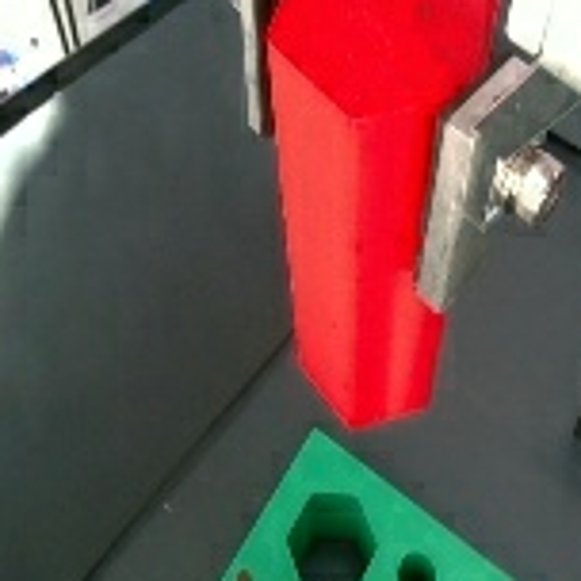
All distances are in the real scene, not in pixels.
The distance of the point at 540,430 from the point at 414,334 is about 0.33m.
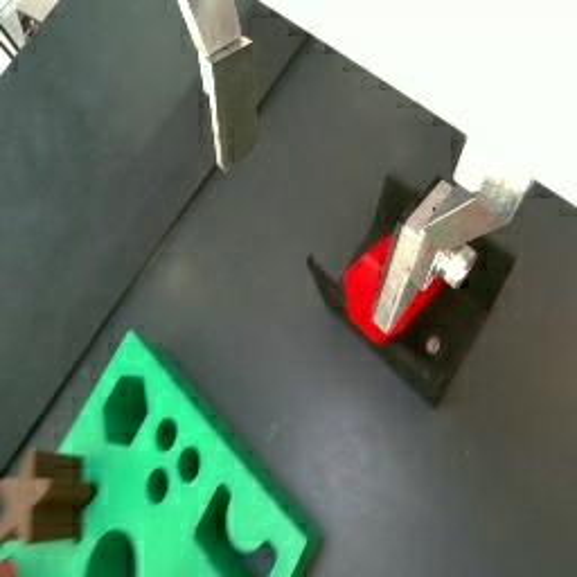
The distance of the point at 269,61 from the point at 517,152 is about 0.44m.
